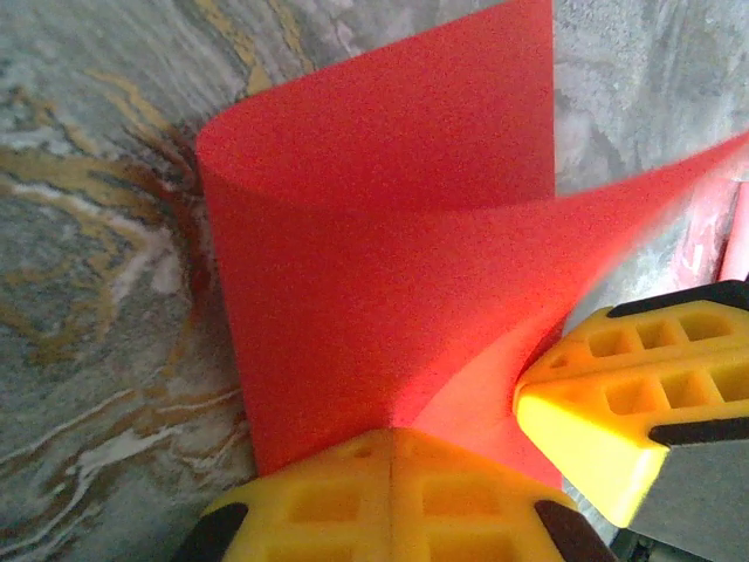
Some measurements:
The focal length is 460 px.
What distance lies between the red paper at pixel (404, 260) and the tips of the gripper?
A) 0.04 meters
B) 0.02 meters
A
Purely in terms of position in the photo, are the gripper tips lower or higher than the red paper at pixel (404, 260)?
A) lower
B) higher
A
